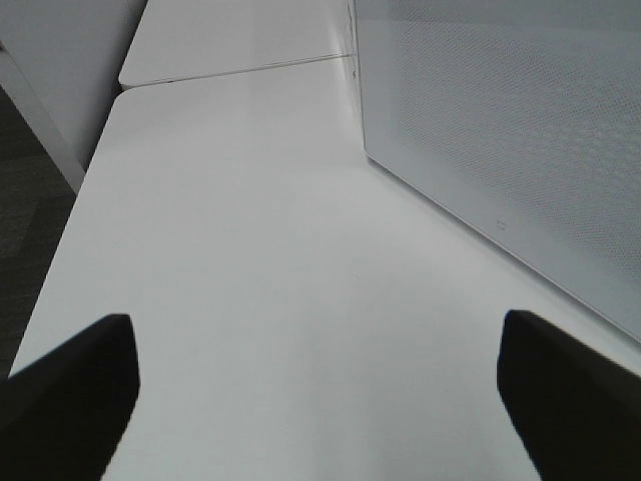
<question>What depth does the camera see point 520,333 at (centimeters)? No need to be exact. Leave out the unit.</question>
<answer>11</answer>
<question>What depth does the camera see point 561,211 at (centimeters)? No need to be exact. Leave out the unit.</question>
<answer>34</answer>
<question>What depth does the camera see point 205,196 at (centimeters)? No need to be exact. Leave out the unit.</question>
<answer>54</answer>
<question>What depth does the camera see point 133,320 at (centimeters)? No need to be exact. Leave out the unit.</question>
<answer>44</answer>
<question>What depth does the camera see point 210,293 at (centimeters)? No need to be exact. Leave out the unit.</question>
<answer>45</answer>
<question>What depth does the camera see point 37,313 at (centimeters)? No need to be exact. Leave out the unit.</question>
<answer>47</answer>
